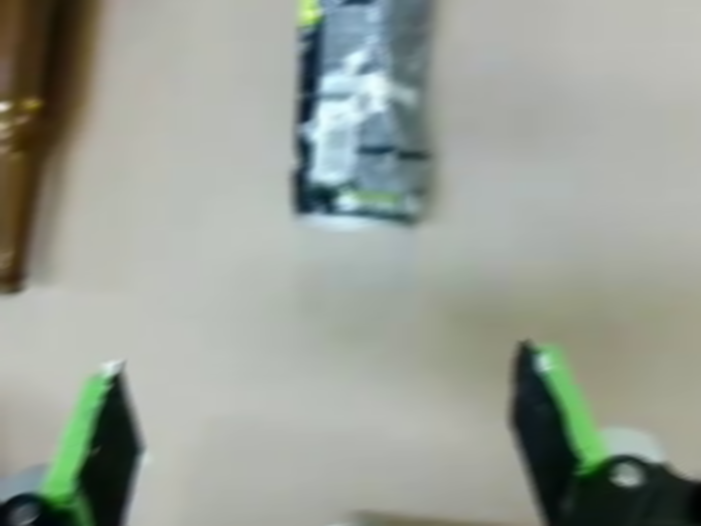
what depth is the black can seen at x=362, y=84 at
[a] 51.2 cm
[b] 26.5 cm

[b] 26.5 cm

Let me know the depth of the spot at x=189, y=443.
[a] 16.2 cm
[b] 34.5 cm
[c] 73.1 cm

[b] 34.5 cm

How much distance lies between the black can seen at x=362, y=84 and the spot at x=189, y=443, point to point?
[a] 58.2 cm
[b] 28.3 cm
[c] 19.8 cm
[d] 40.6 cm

[c] 19.8 cm

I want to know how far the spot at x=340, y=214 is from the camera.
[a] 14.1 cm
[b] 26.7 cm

[b] 26.7 cm

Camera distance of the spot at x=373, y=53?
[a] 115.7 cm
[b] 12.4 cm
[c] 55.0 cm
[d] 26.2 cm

[d] 26.2 cm

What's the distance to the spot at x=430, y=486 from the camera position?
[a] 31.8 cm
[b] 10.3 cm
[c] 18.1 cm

[a] 31.8 cm

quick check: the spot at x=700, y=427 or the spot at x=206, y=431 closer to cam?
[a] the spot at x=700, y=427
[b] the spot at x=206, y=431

[a] the spot at x=700, y=427

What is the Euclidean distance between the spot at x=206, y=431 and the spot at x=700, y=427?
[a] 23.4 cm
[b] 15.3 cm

[a] 23.4 cm

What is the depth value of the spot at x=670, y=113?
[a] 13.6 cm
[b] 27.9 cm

[b] 27.9 cm

